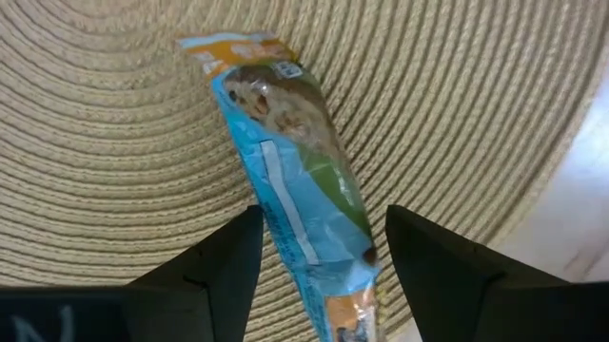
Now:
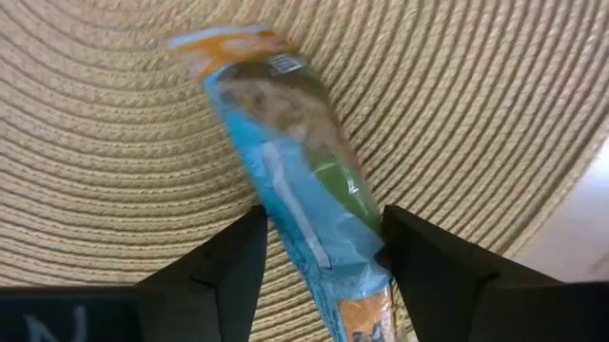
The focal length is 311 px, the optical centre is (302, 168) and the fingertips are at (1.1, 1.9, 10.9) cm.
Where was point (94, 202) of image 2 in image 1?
[87, 213]
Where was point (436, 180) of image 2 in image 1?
[418, 178]
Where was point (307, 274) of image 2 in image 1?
[296, 271]
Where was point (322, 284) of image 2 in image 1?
[310, 281]
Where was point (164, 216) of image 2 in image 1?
[154, 225]
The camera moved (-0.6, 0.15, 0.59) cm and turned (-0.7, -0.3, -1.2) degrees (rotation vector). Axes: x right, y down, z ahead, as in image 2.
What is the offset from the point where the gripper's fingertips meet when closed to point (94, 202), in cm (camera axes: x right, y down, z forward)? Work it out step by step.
In image 1: (87, 213)
Lens distortion: small
Corrected for the turn = (87, 213) rotated by (0.7, 0.3, 1.2) degrees = (89, 205)
Shift in x = 89 - 94 = -5 px, too small to triangulate
Estimated depth: about 10.2 cm
Right of the camera = (x - centre x) * depth / focal length = (94 - 302) * 10.2 / 311 = -6.8 cm
Down from the camera = (y - centre y) * depth / focal length = (202 - 168) * 10.2 / 311 = 1.1 cm
From the fingertips = (right, down, depth) - fingertips = (-6.8, 1.1, 10.2) - (1.1, 1.9, 10.9) = (-7.9, -0.8, -0.7) cm
Between the fingers? no
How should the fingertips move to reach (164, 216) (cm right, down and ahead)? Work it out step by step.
In image 1: (154, 225)
Lens distortion: small
Corrected for the turn = (154, 225) rotated by (0.7, 0.3, 1.2) degrees = (155, 218)
Shift in x = 155 - 164 = -9 px, too small to triangulate
Estimated depth: about 10.7 cm
Right of the camera = (x - centre x) * depth / focal length = (164 - 302) * 10.7 / 311 = -4.7 cm
Down from the camera = (y - centre y) * depth / focal length = (216 - 168) * 10.7 / 311 = 1.7 cm
From the fingertips = (right, down, depth) - fingertips = (-4.7, 1.7, 10.7) - (1.1, 1.9, 10.9) = (-5.8, -0.2, -0.2) cm
Between the fingers? no
